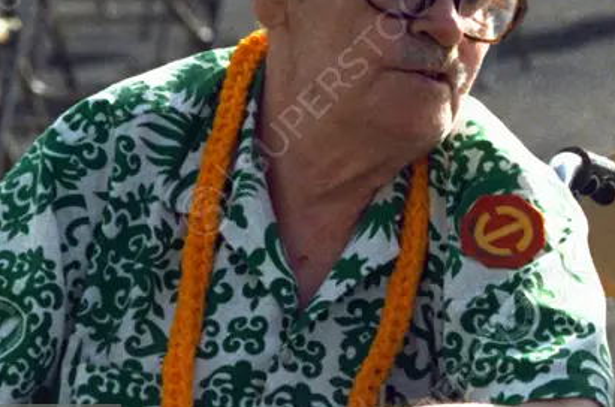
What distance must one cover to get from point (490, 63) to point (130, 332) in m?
5.68

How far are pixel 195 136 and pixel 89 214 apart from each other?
0.53ft

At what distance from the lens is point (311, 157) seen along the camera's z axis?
2.88m

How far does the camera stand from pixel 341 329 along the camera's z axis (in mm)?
2811

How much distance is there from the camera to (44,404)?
2.92m

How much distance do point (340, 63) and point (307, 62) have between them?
0.06 metres

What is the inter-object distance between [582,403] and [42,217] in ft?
2.19

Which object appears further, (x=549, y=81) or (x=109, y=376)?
(x=549, y=81)

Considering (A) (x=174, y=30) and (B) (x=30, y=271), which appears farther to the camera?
(A) (x=174, y=30)

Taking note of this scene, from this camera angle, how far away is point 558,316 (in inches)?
107

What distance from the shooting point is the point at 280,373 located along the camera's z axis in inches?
110

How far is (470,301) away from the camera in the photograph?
2742mm

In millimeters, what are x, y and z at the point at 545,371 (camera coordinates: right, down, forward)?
(262, 185, 2677)

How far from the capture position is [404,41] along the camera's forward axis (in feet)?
9.11

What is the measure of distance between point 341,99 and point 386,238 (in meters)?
0.17

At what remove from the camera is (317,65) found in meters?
2.86

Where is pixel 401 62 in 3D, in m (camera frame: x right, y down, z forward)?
(0.11, -0.16, 2.78)

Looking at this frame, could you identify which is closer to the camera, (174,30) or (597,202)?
(597,202)

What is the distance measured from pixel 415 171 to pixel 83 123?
397 millimetres

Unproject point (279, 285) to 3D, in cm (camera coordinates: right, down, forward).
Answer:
(-3, 9, 282)

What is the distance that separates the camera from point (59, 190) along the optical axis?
2.87m
